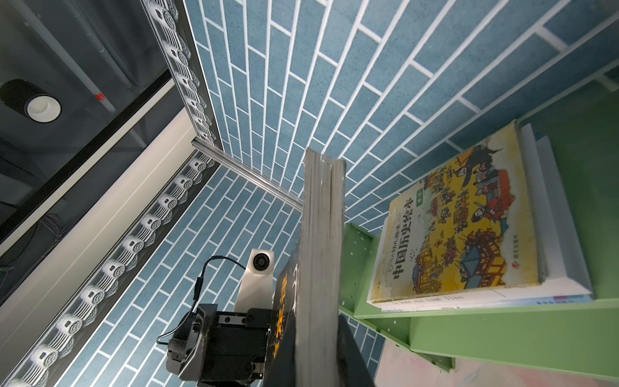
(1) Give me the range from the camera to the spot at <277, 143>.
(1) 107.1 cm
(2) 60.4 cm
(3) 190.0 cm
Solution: (2) 60.4 cm
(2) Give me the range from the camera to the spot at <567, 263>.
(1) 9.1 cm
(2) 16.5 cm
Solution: (2) 16.5 cm
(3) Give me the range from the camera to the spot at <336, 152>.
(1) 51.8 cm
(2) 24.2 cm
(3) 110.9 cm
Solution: (1) 51.8 cm
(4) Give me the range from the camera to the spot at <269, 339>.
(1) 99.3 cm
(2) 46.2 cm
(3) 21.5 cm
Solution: (3) 21.5 cm
